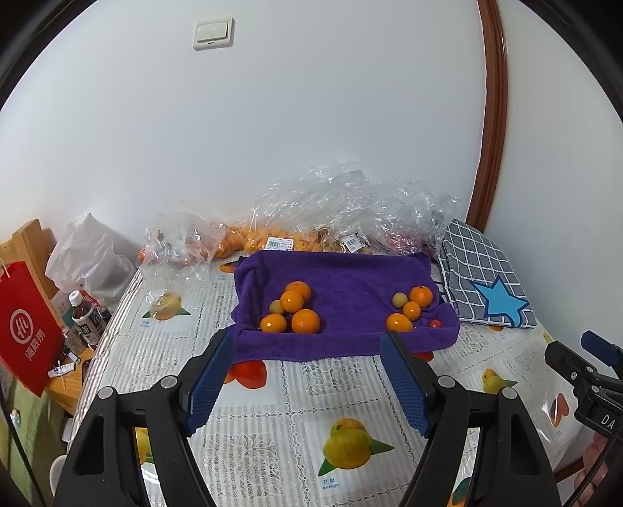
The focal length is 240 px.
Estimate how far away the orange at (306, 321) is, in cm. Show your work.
True size ≈ 4.0 cm
Edge pixels: (291, 321), (320, 321)
Apparent size = 320 − 291 = 29 px
Depth = focal length × true size ÷ apparent size = 240 × 4.0 ÷ 29 = 33.1 cm
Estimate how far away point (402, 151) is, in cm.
54.4
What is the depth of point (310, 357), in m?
0.30
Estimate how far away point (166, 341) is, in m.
0.30
